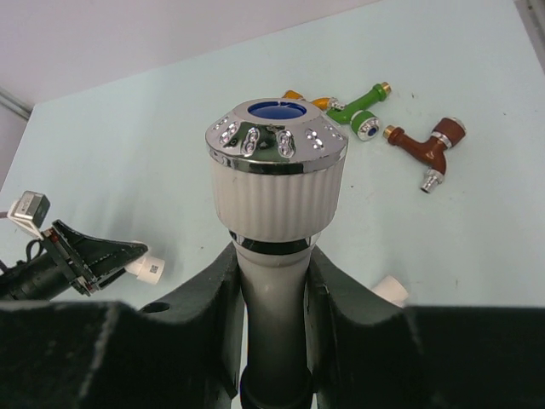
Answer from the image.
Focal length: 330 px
| pixel <249, 180> distance to camera (inches) | 3.5 |
| pixel <117, 104> distance to camera (inches) | 30.0 |
| pixel <438, 74> distance to camera (inches) | 20.2 |
